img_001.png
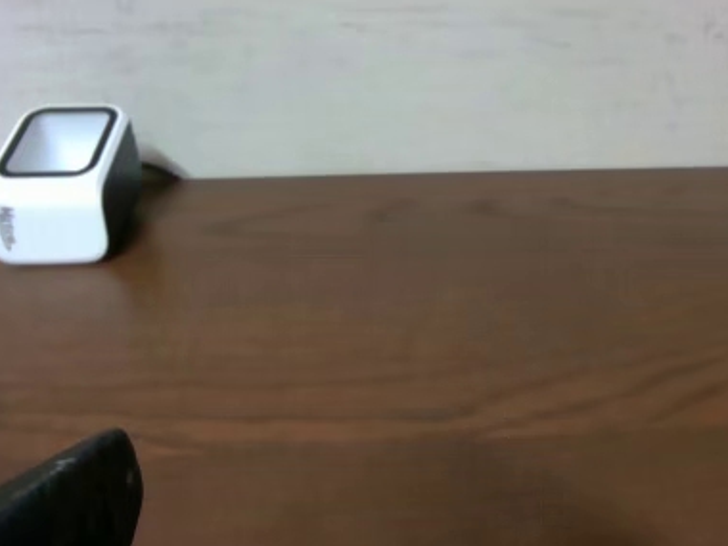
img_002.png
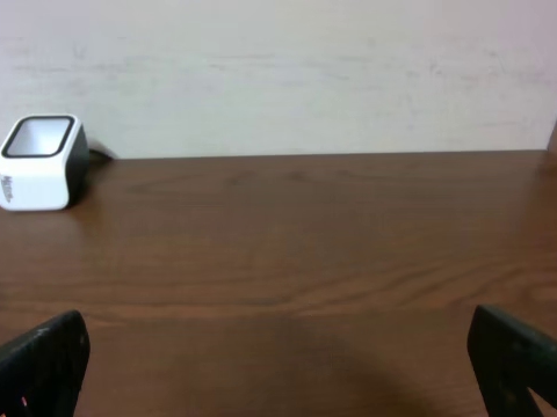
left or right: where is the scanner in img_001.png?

Left

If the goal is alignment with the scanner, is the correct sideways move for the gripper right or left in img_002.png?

Left

